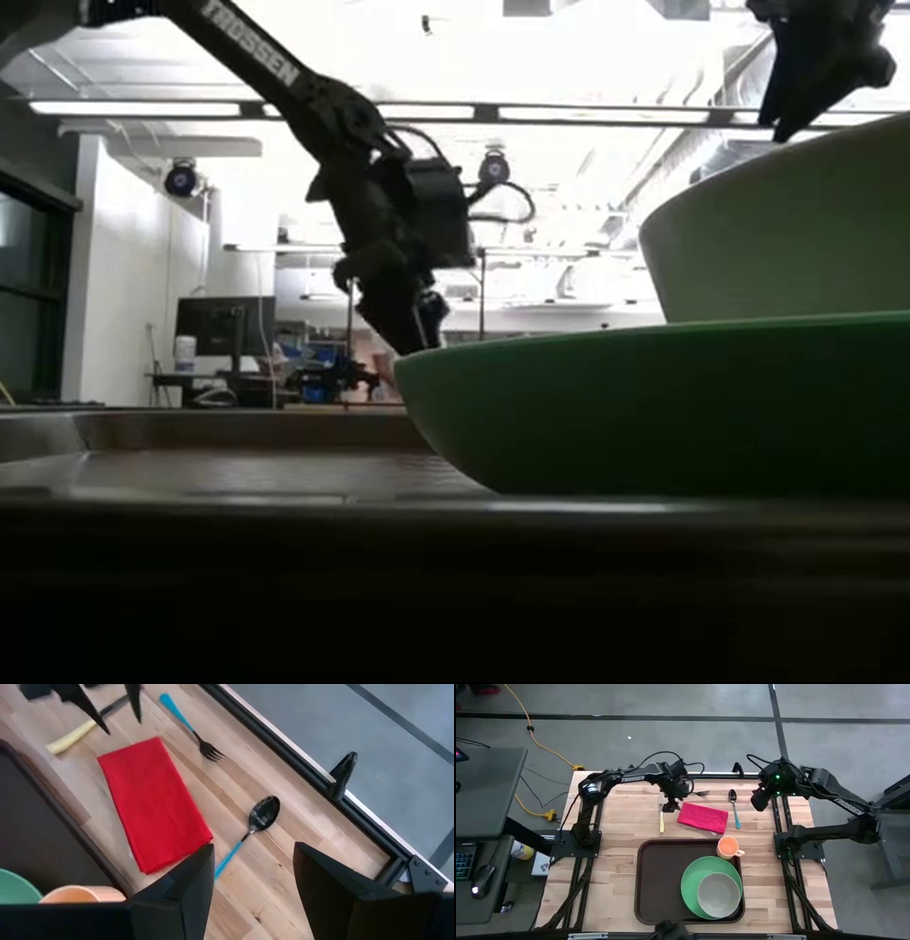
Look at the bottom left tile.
<question>Does pointing the jaws straight at the fork located at 191,730 require an upward or a downward shift in the gripper camera image?
[a] up [b] down</question>
<answer>a</answer>
<question>Is the spoon located at 259,819 inside 19 centimetres of the manipulator's finger tips?
[a] Yes [b] No</question>
<answer>b</answer>
<question>What's the spacing between the jaw tips and the napkin located at 153,806?
[a] 68.2 centimetres [b] 31.1 centimetres</question>
<answer>b</answer>
<question>would 80 centimetres of forward travel leave the gripper short of the fork located at 191,730
[a] No [b] Yes</question>
<answer>a</answer>
<question>Horizontal alignment with the fork located at 191,730 requires moving which way, left or right?
[a] right [b] left</question>
<answer>b</answer>
